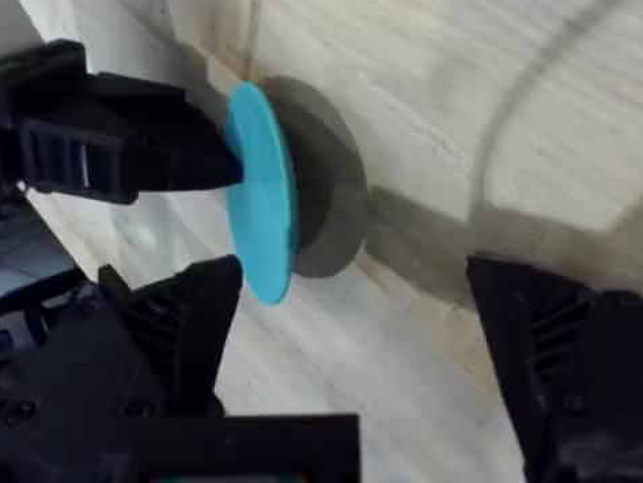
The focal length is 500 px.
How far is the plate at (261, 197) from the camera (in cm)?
25.8
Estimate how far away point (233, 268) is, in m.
0.19
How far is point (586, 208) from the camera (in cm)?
17.5
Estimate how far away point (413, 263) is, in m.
0.24
